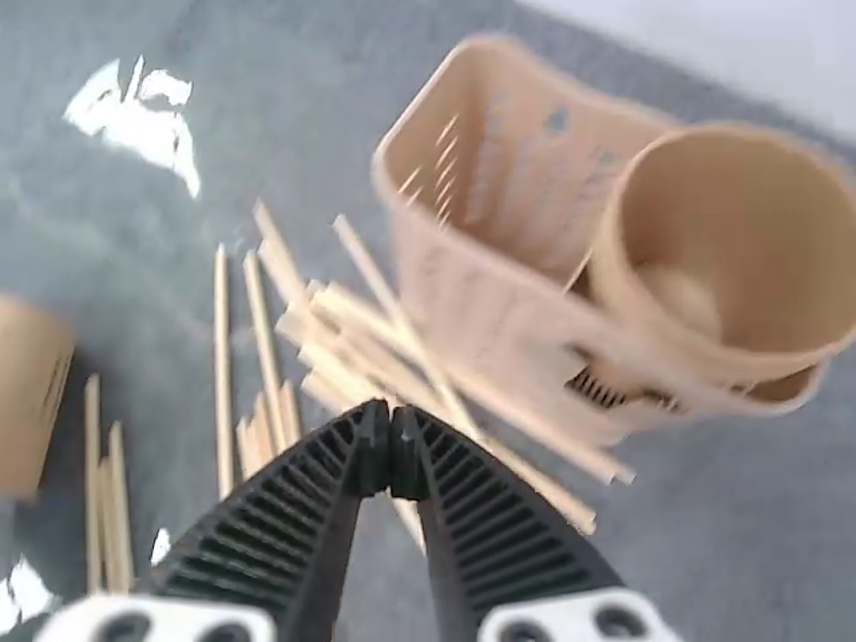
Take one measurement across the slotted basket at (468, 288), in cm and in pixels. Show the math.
Actual size ≈ 15.8 cm
Edges: (446, 56), (664, 422)
Size in pixels = √((664 - 446)² + (422 - 56)²) = 426 px
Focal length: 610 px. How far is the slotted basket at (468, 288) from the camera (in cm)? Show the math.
Depth = focal length × actual size / size in pixels = 610 × 15.8 / 426 = 22.6 cm
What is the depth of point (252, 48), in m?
0.39
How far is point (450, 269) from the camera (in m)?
0.21
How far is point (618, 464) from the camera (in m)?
0.32
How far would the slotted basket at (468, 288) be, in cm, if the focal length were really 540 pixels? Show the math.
Depth = focal length × actual size / size in pixels = 540 × 15.8 / 426 = 20.0 cm
